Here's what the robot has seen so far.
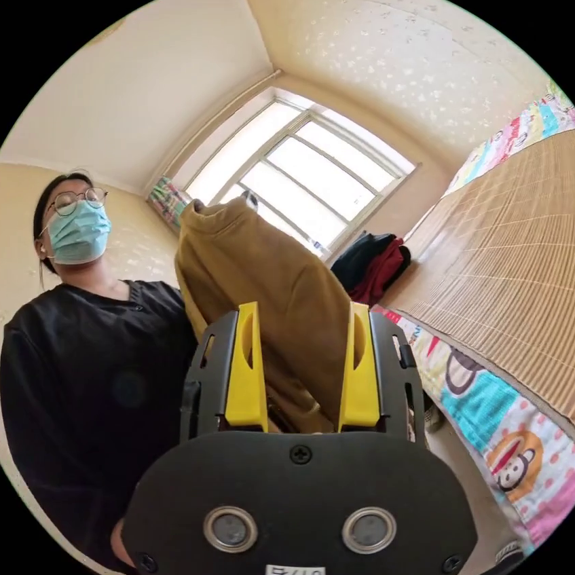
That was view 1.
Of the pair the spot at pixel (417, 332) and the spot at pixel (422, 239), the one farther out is the spot at pixel (422, 239).
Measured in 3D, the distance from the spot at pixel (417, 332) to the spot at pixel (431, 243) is 20.5 in.
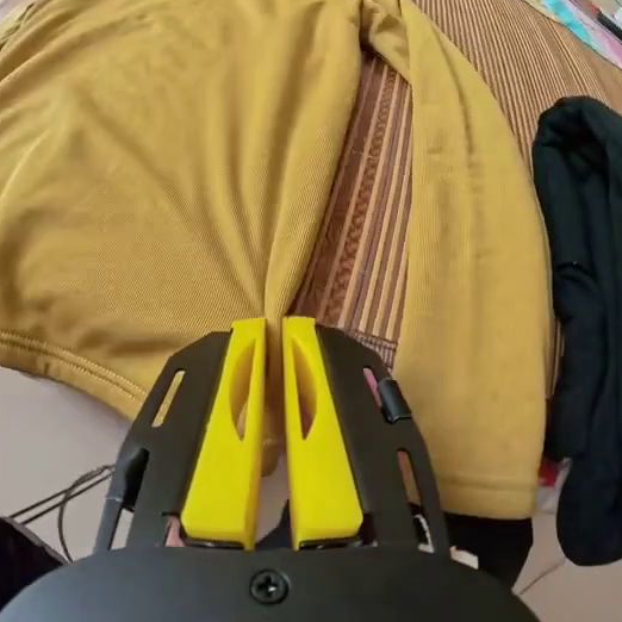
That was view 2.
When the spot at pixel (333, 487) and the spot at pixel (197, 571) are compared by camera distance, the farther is the spot at pixel (333, 487).
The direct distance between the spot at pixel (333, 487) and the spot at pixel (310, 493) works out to 0.2 in.
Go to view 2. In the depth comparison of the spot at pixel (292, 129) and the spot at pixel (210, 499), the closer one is the spot at pixel (210, 499).
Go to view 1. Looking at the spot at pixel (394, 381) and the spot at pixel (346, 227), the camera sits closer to the spot at pixel (394, 381).
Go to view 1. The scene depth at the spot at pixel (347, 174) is 68.1 in.
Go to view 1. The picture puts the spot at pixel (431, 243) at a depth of 26.1 in.
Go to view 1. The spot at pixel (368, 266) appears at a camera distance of 31.1 in.
